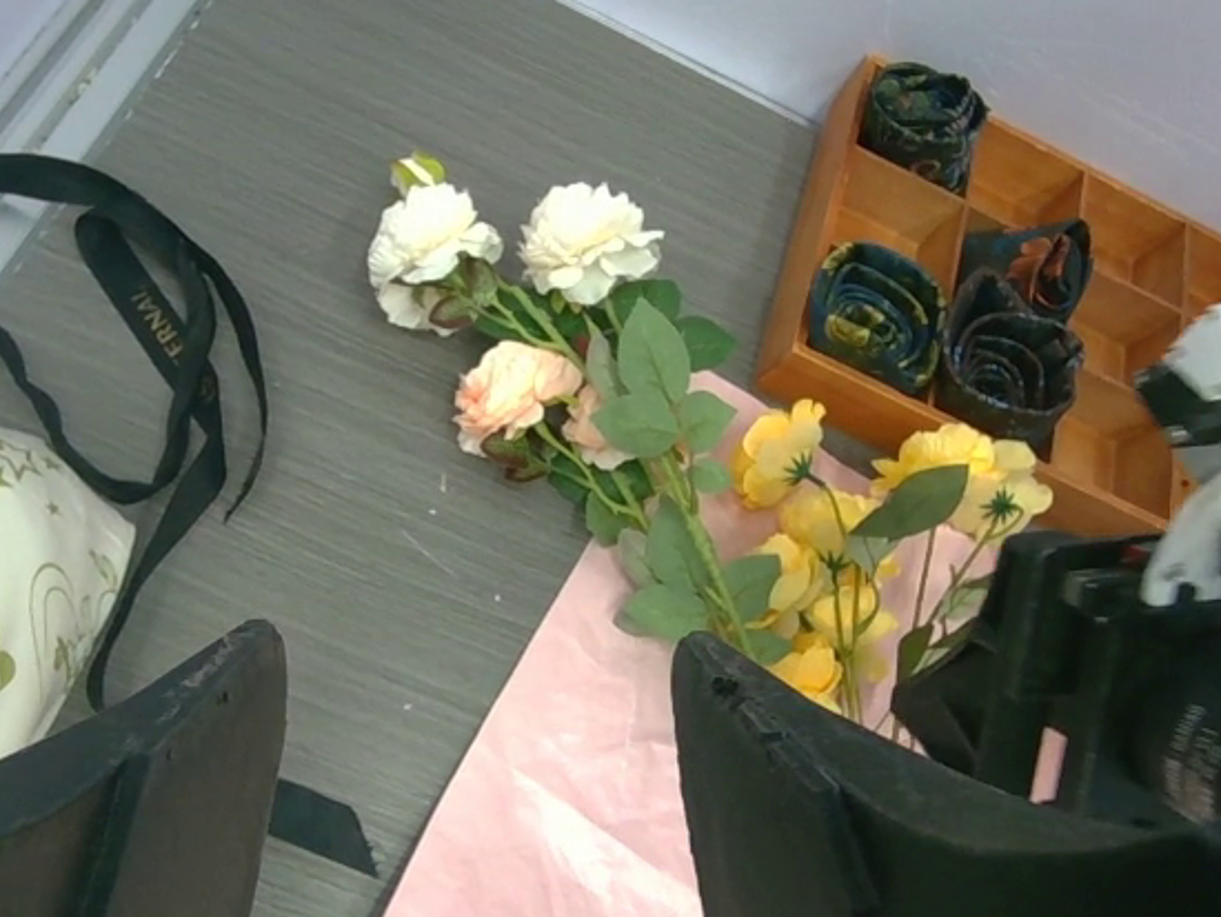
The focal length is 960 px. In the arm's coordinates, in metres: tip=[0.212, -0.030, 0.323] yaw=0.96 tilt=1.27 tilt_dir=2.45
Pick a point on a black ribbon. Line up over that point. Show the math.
Black ribbon: pixel (316, 822)
Spot straight below the gripper: (298, 835)
Error right in the image: about 0.008 m
Error up in the image: about 0.006 m
Image right, in the arm's axes = (cos(yaw), sin(yaw)) = (cos(0.96), sin(0.96)) = (0.574, 0.819)
Image up, in the arm's axes = (-sin(yaw), cos(yaw)) = (-0.819, 0.574)
Move = error right * image right + error up * image up = 0.008 * (0.574, 0.819) + 0.006 * (-0.819, 0.574) = (0.000, 0.010) m
Goal = tip + move = (0.212, -0.030) + (0.000, 0.010) = (0.212, -0.020) m
Distance to move = sqrt(0.000^2 + 0.010^2) = 0.010 m
Lined up already (within 0.02 m)? 0.010 < 0.02, so yes
